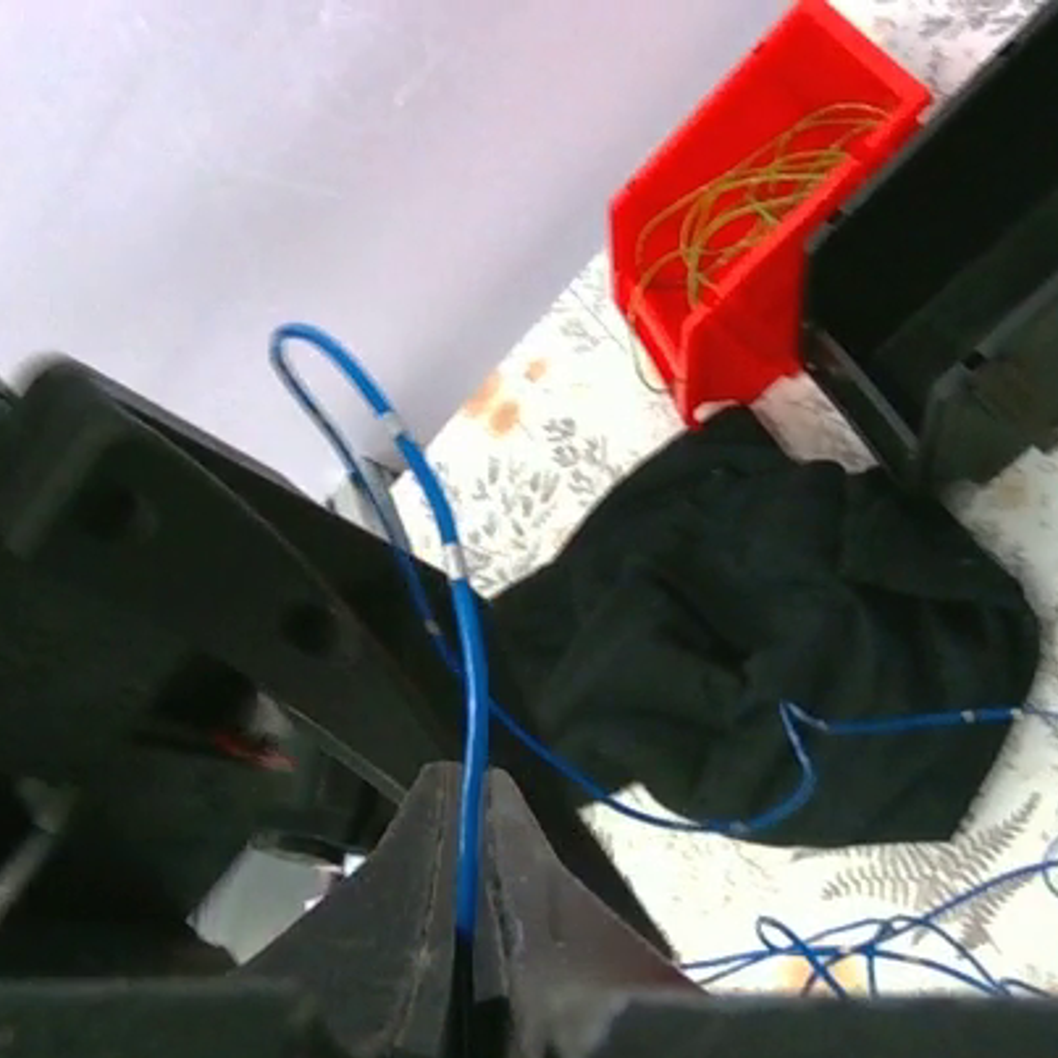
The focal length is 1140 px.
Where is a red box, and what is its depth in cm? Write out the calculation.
Position in the image: (817, 98)
Opposite edges: (645, 348), (901, 69)
Size in pixels = sqrt((901 - 645)^2 + (348 - 69)^2) = 379 px
Physical size: about 18.2 cm
Depth = focal length * physical size / size in pixels = 1140 * 18.2 / 379 = 54.7 cm
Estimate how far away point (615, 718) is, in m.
0.53
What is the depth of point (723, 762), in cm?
49.8
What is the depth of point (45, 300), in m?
0.70
